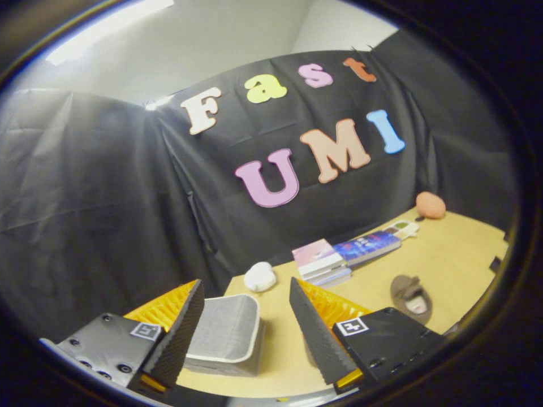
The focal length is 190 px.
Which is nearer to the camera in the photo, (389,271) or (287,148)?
(389,271)

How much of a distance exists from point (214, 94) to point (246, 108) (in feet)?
0.911

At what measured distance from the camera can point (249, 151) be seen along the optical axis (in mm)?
1020

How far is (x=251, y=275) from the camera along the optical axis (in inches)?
27.93

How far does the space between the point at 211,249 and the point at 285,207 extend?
526 mm

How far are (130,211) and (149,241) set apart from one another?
0.175 meters

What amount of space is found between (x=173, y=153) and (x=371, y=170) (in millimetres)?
1226

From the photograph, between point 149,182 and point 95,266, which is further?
point 149,182

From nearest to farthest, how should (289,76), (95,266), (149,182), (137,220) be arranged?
(95,266) < (137,220) < (149,182) < (289,76)

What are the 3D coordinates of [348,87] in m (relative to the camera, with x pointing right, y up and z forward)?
(0.542, 0.876, 0.917)

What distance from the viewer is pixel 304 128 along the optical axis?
982mm

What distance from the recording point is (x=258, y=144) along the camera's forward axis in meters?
1.009

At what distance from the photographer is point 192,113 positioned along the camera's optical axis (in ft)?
3.350

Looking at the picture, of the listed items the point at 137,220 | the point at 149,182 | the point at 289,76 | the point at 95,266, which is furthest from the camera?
the point at 289,76

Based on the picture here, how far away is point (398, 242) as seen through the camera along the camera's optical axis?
61.1 centimetres

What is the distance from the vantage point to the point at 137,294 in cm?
48.1

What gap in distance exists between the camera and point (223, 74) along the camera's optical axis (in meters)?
0.973

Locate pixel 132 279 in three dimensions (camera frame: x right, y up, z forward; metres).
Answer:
(-0.521, -0.332, 0.499)

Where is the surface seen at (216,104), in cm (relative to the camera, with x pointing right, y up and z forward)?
(-33.2, 74.4, 100.3)

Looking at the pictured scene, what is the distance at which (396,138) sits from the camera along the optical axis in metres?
0.934

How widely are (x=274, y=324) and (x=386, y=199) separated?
977 millimetres

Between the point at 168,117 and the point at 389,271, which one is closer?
the point at 389,271

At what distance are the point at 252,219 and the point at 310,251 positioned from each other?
42.8 centimetres
